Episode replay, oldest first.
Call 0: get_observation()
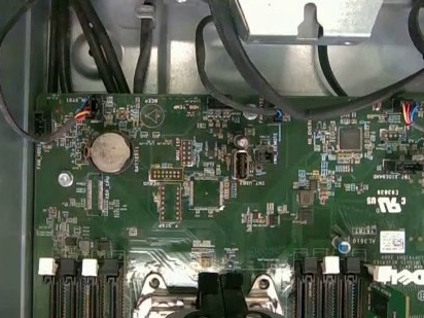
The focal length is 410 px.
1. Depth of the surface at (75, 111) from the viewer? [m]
approx. 0.207 metres
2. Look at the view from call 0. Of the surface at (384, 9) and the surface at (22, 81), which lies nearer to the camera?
the surface at (22, 81)
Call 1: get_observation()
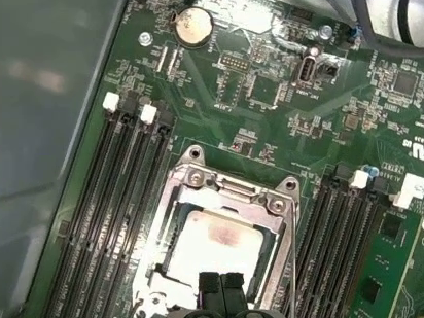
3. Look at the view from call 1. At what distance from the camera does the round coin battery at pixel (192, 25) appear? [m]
approx. 0.219 metres
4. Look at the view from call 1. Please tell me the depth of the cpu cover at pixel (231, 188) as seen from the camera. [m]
approx. 0.222 metres
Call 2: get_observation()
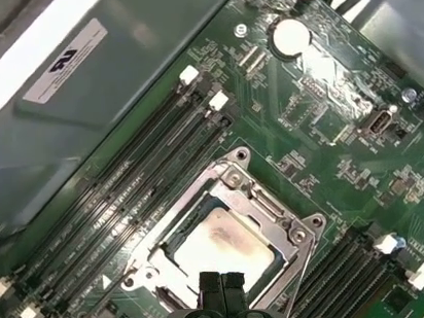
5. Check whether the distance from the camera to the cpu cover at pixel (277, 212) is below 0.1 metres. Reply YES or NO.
NO
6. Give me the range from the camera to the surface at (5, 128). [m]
approx. 0.113 metres
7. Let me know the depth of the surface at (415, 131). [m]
approx. 0.231 metres
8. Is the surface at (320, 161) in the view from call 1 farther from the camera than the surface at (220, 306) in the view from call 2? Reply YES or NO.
YES
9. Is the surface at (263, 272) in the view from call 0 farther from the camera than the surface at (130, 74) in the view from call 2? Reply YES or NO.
YES
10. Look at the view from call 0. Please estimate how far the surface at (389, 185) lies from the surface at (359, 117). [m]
approx. 0.038 metres
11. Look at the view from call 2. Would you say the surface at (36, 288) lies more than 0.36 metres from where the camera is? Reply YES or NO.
NO
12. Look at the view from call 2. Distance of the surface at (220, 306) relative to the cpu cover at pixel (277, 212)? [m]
approx. 0.099 metres
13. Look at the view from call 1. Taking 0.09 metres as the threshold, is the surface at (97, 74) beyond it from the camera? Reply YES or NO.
YES
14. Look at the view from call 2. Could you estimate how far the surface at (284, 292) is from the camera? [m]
approx. 0.229 metres
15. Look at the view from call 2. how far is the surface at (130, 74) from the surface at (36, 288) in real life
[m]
approx. 0.128 metres
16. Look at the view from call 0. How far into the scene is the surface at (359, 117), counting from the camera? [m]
approx. 0.213 metres
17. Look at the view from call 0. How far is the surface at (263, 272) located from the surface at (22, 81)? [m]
approx. 0.154 metres
